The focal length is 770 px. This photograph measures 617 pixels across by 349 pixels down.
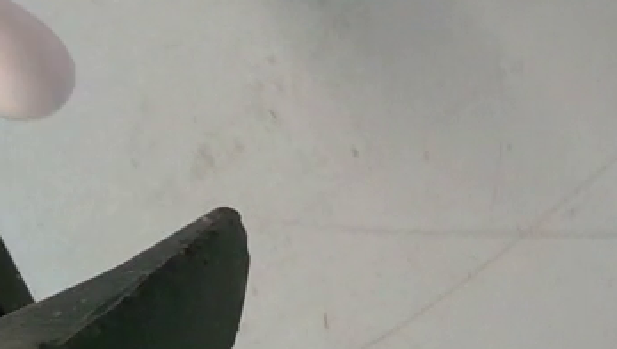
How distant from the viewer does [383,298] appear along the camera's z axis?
13.38 inches

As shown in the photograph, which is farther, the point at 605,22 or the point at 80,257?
the point at 80,257

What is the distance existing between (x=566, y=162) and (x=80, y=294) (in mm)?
255

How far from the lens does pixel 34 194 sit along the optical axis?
400 mm

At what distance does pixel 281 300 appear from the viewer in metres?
0.355

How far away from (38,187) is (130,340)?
0.317m

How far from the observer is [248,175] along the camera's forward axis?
366 mm

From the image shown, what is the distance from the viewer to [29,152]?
403 millimetres

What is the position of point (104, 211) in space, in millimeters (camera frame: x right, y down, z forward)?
(-94, 17, 387)

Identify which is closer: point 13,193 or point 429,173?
point 429,173

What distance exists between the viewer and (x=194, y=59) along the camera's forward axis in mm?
381

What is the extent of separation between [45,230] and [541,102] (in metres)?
0.244

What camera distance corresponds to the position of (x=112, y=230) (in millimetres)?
384

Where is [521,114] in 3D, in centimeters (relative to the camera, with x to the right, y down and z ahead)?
(9.4, -2.6, 32.8)

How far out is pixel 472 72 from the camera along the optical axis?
33.8 cm

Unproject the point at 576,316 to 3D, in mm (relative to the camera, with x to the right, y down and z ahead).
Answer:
(113, 60, 313)

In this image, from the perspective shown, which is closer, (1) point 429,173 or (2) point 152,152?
(1) point 429,173

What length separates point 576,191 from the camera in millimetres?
318

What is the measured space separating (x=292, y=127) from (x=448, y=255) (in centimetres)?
9.4

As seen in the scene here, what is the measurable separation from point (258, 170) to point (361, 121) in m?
0.053

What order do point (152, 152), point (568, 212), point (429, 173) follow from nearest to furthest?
point (568, 212) → point (429, 173) → point (152, 152)

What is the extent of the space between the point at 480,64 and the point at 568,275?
3.94 inches

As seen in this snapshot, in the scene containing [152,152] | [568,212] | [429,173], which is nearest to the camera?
[568,212]
